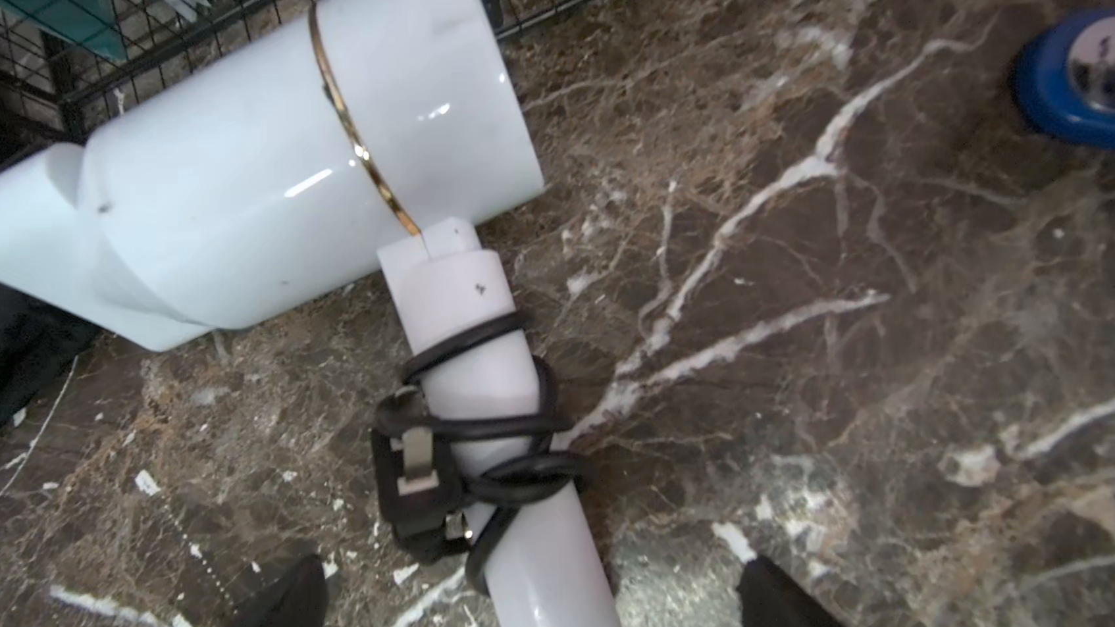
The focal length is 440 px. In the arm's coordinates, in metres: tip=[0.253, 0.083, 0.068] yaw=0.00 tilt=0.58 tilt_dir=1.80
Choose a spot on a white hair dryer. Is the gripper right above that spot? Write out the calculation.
White hair dryer: at (287, 157)
Going straight down, the gripper lands at: (548, 538)
Gap right in the image ≈ -0.061 m
Gap up in the image ≈ 0.090 m
Image right, in the arm's axes = (cos(yaw), sin(yaw)) = (cos(0.00), sin(0.00)) = (1.000, 0.000)
Image up, in the arm's axes = (-sin(yaw), cos(yaw)) = (0.000, 1.000)
Move = gap right * image right + gap up * image up = -0.061 * (1.000, 0.000) + 0.090 * (0.000, 1.000) = (-0.061, 0.090) m
Target = tip + move = (0.253, 0.083) + (-0.061, 0.090) = (0.192, 0.173) m
Distance to move = sqrt((-0.061)^2 + 0.090^2) = 0.109 m
Lined up (within 0.02 m)? 0.109 >= 0.02, so no
